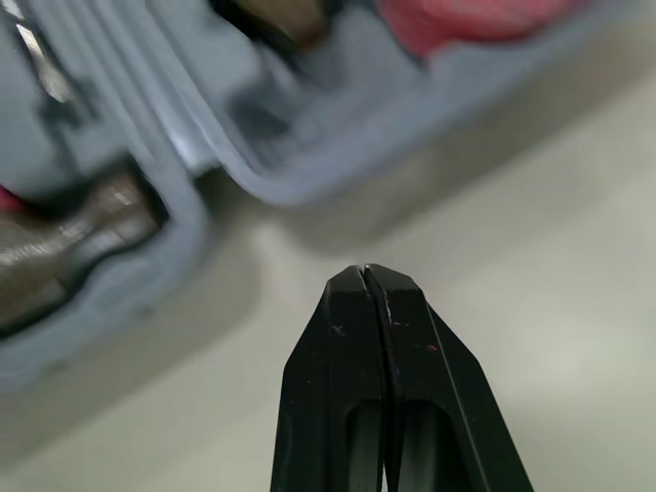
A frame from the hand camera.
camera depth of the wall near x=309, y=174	8.9cm
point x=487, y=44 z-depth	8.9cm
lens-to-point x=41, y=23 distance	9.8cm
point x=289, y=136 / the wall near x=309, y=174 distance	1.3cm
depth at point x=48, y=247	8.9cm
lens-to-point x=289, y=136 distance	9.5cm
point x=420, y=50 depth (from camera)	9.5cm
